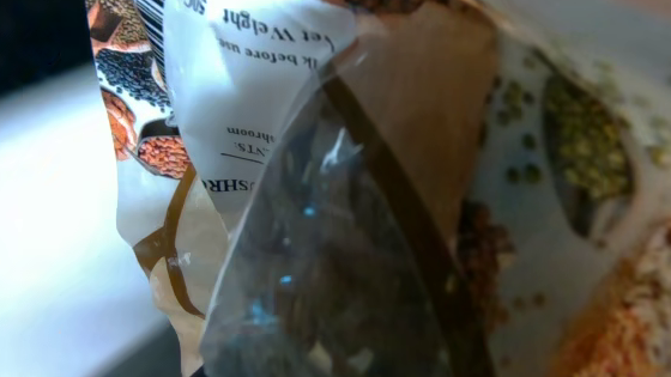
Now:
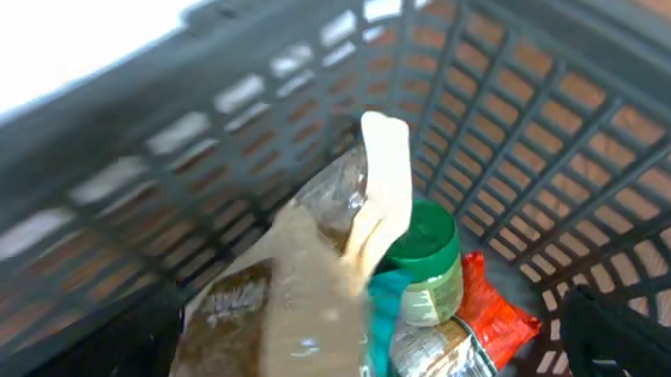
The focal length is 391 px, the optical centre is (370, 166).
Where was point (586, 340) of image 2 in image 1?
on the gripper
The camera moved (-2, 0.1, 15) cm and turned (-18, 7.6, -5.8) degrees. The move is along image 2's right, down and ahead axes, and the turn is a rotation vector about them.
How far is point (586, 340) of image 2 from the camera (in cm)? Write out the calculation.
Match in image 1: it moves with the camera, so can't triangulate
Estimated depth ≈ 8.4 cm
